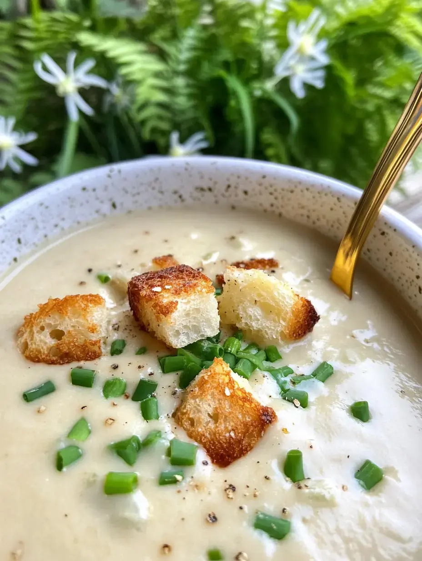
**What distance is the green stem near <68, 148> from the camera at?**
38.7 centimeters

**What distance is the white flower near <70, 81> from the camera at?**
37.5 centimeters

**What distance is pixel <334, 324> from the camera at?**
30.8 centimeters

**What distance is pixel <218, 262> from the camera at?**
33.0 centimeters

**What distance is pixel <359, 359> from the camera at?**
29.6 centimeters

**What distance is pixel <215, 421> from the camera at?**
26.8 centimeters

